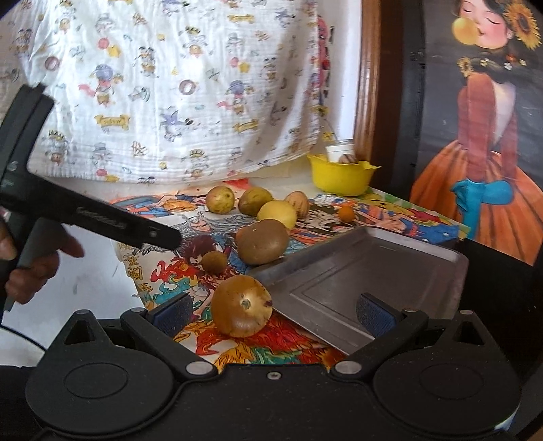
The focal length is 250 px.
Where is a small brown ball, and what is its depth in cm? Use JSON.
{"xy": [214, 261], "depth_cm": 27.2}
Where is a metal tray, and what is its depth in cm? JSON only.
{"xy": [367, 268], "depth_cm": 31.6}
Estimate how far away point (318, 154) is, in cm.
77.7
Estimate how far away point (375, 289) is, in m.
0.269
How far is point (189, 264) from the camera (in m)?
0.280
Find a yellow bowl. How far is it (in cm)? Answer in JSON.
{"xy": [341, 176], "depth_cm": 65.2}
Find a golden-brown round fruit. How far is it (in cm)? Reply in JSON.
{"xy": [242, 306], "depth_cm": 18.0}
